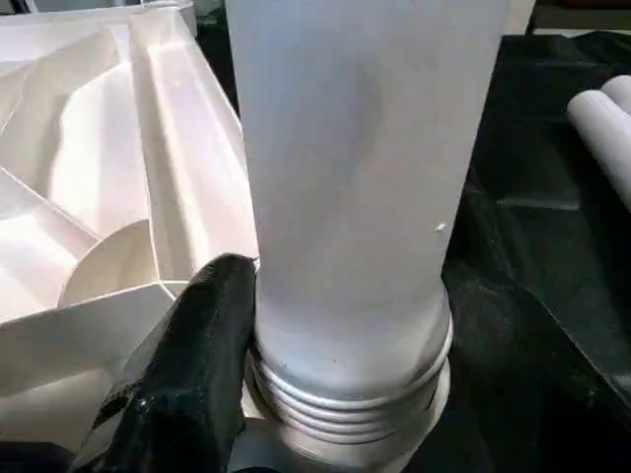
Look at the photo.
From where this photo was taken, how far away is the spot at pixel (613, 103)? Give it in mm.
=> 340 millimeters, roughly.
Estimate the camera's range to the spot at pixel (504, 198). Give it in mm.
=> The camera is 273 millimeters from the spot at pixel (504, 198).
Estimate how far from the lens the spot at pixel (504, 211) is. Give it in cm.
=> It's about 26.1 centimeters away.
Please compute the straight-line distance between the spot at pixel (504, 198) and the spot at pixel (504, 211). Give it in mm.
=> My estimate is 16 millimeters.
